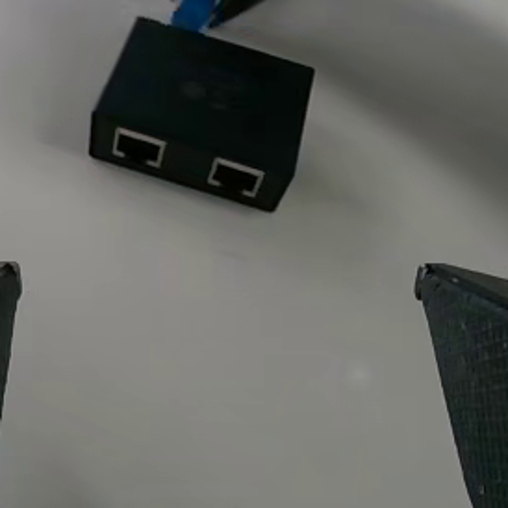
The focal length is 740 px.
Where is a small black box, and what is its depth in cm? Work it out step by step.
Pixel: (197, 112)
Endpoints: (108, 83), (299, 142)
Span in the image = √((299 − 108)² + (142 − 83)²) = 200 px
True span ≈ 5.4 cm
Depth = focal length × true span / span in the image = 740 × 5.4 / 200 = 20.0 cm
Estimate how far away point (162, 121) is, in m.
0.19
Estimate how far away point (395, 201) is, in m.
0.21
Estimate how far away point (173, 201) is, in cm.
19.8
